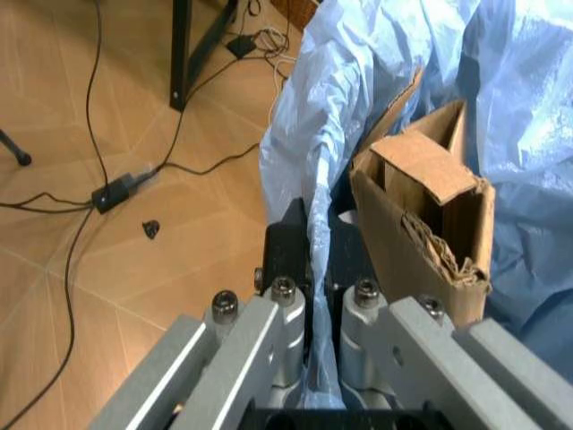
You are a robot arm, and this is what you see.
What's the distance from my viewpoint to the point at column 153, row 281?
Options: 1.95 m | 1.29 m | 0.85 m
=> 0.85 m
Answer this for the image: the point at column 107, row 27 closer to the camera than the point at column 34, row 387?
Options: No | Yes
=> No
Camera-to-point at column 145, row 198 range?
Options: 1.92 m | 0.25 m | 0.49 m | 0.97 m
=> 0.97 m
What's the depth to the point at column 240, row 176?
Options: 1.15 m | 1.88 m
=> 1.15 m
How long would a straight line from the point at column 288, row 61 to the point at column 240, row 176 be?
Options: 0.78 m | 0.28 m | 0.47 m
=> 0.78 m
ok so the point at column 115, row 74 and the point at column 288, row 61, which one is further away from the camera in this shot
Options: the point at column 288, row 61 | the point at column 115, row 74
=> the point at column 288, row 61
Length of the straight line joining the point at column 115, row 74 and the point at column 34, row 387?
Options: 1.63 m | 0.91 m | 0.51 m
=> 0.91 m
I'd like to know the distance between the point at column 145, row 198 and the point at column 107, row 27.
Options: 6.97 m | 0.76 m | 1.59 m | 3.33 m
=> 0.76 m
